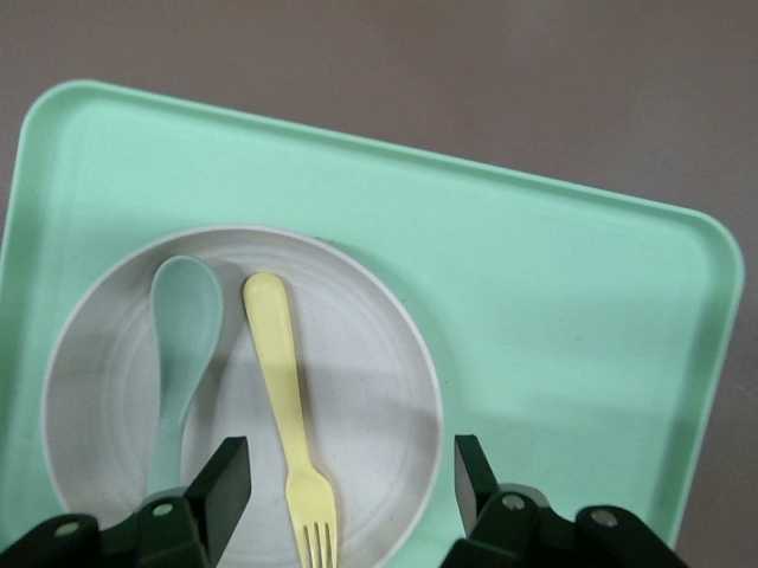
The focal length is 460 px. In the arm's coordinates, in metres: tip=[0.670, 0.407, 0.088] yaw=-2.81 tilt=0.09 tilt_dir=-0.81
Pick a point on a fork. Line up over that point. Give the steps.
Fork: pixel (294, 414)
Going straight down, the gripper lands at: (366, 390)
Error right in the picture ~ -0.037 m
Error up in the picture ~ -0.010 m
Picture right, in the arm's axes = (cos(yaw), sin(yaw)) = (cos(-2.81), sin(-2.81)) = (-0.946, -0.326)
Picture up, in the arm's axes = (-sin(yaw), cos(yaw)) = (0.326, -0.946)
Move = error right * picture right + error up * picture up = -0.037 * (-0.946, -0.326) + (-0.010) * (0.326, -0.946) = (0.032, 0.022) m
New position = tip + move = (0.670, 0.407) + (0.032, 0.022) = (0.702, 0.429) m
Length of the move = sqrt(0.032**2 + 0.022**2) = 0.039 m
Lined up before moving (within 0.02 m)? 0.039 >= 0.02, so no
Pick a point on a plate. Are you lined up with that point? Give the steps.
Plate: pixel (367, 389)
Going straight down, the gripper lands at: (366, 390)
Error right in the picture ~ 0.000 m
Error up in the picture ~ 0.000 m
Picture right, in the arm's axes = (cos(yaw), sin(yaw)) = (cos(-2.81), sin(-2.81)) = (-0.946, -0.326)
Picture up, in the arm's axes = (-sin(yaw), cos(yaw)) = (0.326, -0.946)
Move = error right * picture right + error up * picture up = 0.000 * (-0.946, -0.326) + 0.000 * (0.326, -0.946) = (0.000, 0.000) m
New position = tip + move = (0.670, 0.407) + (0.000, 0.000) = (0.670, 0.407) m
Length of the move = sqrt(0.000**2 + 0.000**2) = 0.000 m
Lined up (within 0.02 m)? 0.000 < 0.02, so yes
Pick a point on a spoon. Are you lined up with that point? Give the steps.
Spoon: pixel (180, 344)
Going straight down, the gripper lands at: (366, 390)
Error right in the picture ~ -0.093 m
Error up in the picture ~ 0.029 m
Picture right, in the arm's axes = (cos(yaw), sin(yaw)) = (cos(-2.81), sin(-2.81)) = (-0.946, -0.326)
Picture up, in the arm's axes = (-sin(yaw), cos(yaw)) = (0.326, -0.946)
Move = error right * picture right + error up * picture up = -0.093 * (-0.946, -0.326) + 0.029 * (0.326, -0.946) = (0.097, 0.003) m
New position = tip + move = (0.670, 0.407) + (0.097, 0.003) = (0.767, 0.410) m
Length of the move = sqrt(0.097**2 + 0.003**2) = 0.097 m
Lined up (within 0.02 m)? 0.097 >= 0.02, so no
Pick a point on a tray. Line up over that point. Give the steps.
Tray: pixel (534, 309)
Going straight down, the gripper lands at: (366, 390)
Error right in the picture ~ 0.091 m
Error up in the picture ~ 0.042 m
Picture right, in the arm's axes = (cos(yaw), sin(yaw)) = (cos(-2.81), sin(-2.81)) = (-0.946, -0.326)
Picture up, in the arm's axes = (-sin(yaw), cos(yaw)) = (0.326, -0.946)
Move = error right * picture right + error up * picture up = 0.091 * (-0.946, -0.326) + 0.042 * (0.326, -0.946) = (-0.072, -0.069) m
New position = tip + move = (0.670, 0.407) + (-0.072, -0.069) = (0.598, 0.338) m
Length of the move = sqrt((-0.072)**2 + (-0.069)**2) = 0.100 m
Lined up before moving (within 0.02 m)? 0.100 >= 0.02, so no
